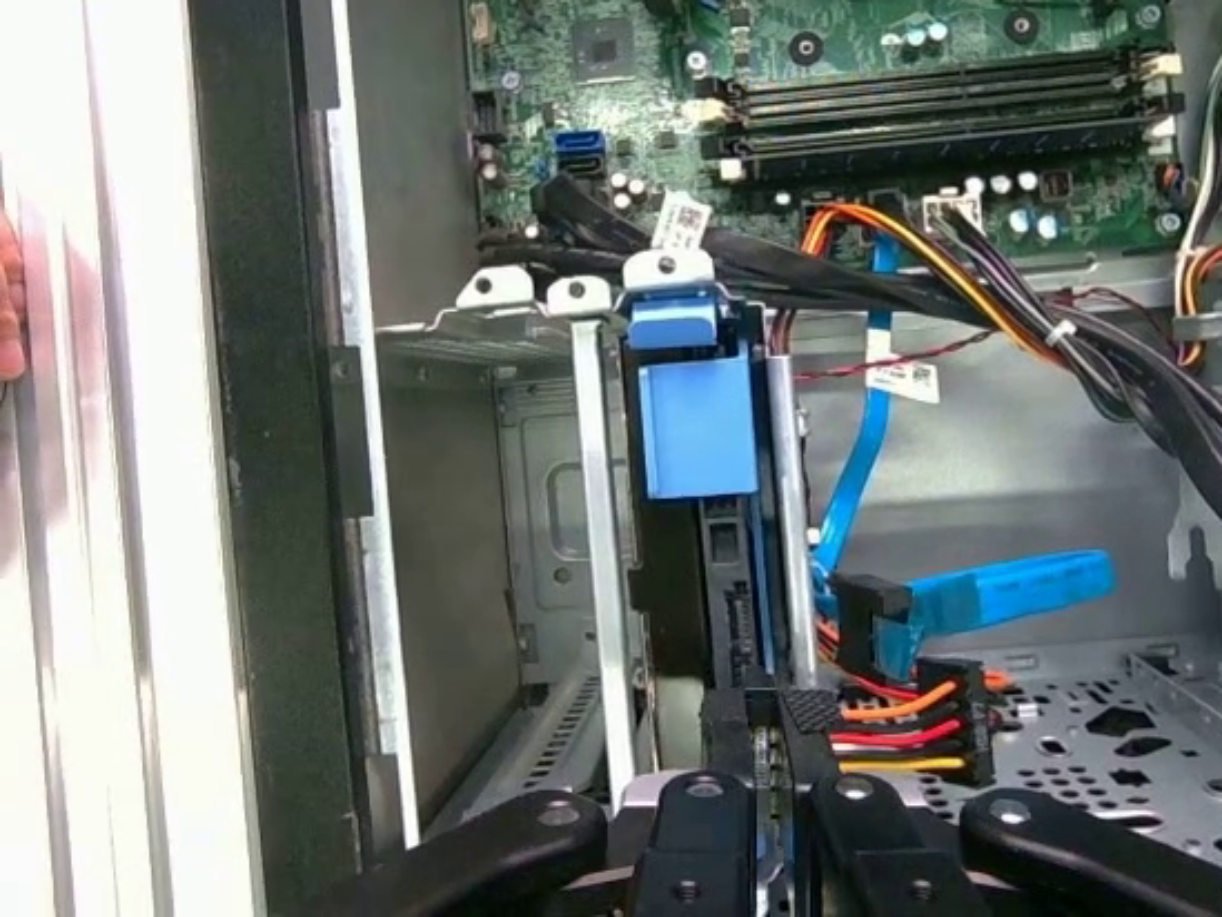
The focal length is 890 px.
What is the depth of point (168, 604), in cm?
34.1
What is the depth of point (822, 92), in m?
0.302
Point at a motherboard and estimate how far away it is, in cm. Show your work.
Location: (769, 32)
Endpoints: (470, 52), (1169, 52)
Apparent span = 1169 − 470 = 699 px
Real span ≈ 23.7 cm
Depth = focal length × real span ÷ apparent span = 890 × 23.7 ÷ 699 = 30.2 cm
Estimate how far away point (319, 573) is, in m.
0.157
